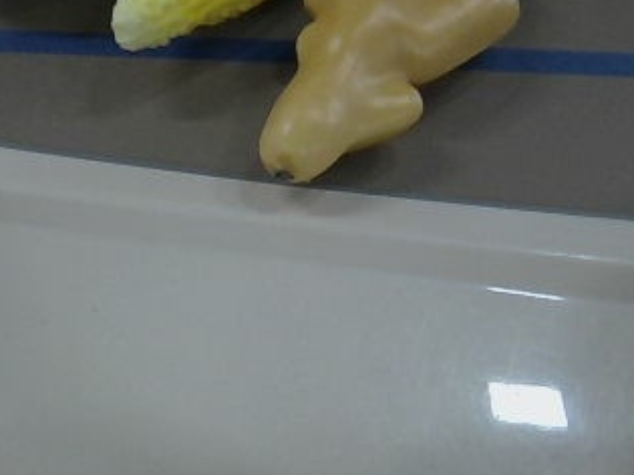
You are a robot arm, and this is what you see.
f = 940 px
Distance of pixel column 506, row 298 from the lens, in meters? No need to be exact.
0.25 meters, roughly.
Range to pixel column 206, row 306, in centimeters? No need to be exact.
It's roughly 24 centimeters from the lens.
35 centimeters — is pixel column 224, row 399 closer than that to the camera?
yes
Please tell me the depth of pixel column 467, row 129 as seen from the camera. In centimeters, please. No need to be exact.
28 centimeters, roughly.
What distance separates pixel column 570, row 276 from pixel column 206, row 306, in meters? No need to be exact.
Approximately 0.09 meters.
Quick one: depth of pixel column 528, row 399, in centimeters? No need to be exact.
About 23 centimeters from the camera.
